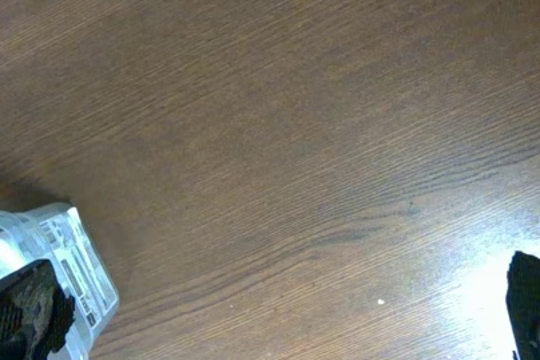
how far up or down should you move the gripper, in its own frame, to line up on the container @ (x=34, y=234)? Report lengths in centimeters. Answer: 13.1 cm down.
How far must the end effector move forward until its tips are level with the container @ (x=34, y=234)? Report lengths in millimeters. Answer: 179 mm.
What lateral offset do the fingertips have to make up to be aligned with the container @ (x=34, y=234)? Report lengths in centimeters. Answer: 17.0 cm left.
